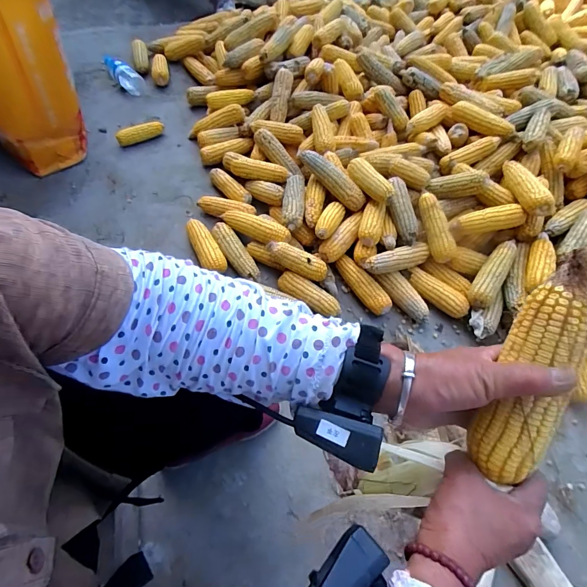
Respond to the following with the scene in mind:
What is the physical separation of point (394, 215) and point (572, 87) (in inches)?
34.70

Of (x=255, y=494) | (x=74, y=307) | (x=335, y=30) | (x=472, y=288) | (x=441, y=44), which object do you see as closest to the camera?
(x=74, y=307)

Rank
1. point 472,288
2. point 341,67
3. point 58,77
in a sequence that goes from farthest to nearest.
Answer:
1. point 341,67
2. point 58,77
3. point 472,288

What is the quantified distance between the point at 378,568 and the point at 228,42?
146.2 centimetres

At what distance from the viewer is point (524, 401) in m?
0.275

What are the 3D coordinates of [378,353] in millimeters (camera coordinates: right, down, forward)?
(68, 48, 290)

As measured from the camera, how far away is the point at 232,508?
624 mm

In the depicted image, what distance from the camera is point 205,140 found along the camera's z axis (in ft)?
3.600

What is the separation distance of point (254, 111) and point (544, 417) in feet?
3.664

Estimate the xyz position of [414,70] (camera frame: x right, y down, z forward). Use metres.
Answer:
(0.370, -0.677, 1.115)

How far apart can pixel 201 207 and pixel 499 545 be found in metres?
0.888

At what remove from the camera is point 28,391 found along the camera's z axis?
0.244 metres

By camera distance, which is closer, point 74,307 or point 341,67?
point 74,307

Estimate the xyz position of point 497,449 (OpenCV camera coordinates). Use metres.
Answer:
(0.160, 0.123, 0.287)

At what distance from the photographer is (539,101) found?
3.370 ft

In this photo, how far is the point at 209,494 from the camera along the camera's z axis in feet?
2.070

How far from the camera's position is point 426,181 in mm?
924

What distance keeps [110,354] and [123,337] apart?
1.5 cm

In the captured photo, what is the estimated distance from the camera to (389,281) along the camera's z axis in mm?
842

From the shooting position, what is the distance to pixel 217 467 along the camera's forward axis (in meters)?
0.656

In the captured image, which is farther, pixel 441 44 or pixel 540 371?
pixel 441 44

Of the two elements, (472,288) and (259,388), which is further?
(472,288)

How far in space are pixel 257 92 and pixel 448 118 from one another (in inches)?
22.77
